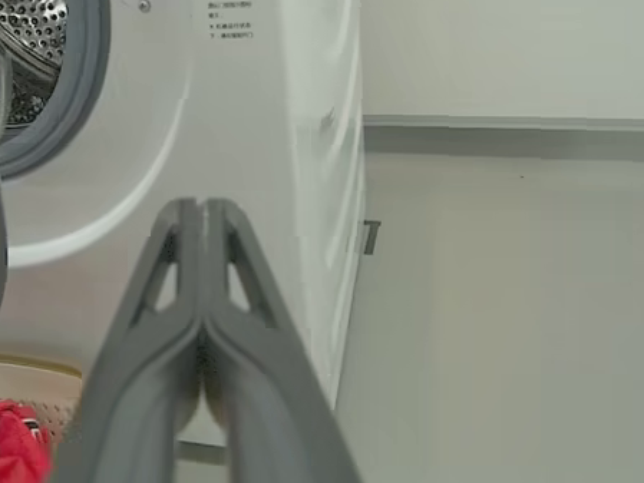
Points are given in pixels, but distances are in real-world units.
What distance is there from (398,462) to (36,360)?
1.116 ft

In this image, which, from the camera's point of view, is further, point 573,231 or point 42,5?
point 573,231

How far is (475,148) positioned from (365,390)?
590 millimetres

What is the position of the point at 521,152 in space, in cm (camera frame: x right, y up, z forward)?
(30.1, 14.1, 117.9)

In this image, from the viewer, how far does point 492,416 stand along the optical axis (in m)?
0.72

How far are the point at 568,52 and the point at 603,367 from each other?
0.43 metres

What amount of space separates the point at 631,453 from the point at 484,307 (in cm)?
22.6

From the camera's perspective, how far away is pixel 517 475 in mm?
658

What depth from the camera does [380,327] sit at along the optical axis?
83.0cm

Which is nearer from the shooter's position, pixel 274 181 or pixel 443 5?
pixel 274 181

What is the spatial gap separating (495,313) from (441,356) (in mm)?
96

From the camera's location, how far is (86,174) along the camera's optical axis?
1.758 feet

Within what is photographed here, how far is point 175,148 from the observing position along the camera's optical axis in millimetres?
489

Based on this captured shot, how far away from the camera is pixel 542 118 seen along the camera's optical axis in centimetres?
104.5

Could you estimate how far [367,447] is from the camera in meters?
0.69

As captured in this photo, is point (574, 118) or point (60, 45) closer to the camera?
point (60, 45)

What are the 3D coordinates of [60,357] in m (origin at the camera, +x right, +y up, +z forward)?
(-0.238, -0.107, 0.614)

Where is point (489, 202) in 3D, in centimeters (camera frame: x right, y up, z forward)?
(22.6, 5.6, 105.5)

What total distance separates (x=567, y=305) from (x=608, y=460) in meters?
0.22

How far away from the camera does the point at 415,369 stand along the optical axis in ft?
2.54

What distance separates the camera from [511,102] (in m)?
1.04
